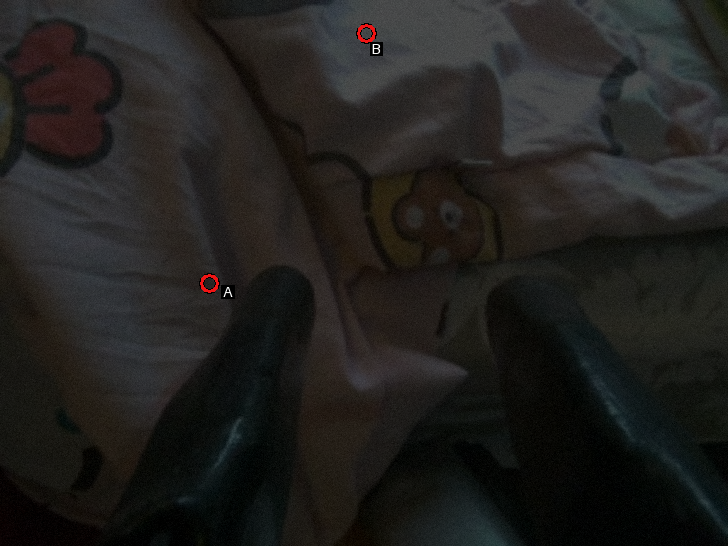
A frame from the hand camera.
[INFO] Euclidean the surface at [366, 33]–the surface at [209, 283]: 12.8 cm
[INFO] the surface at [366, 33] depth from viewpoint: 20.4 cm
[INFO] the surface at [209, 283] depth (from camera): 18.2 cm
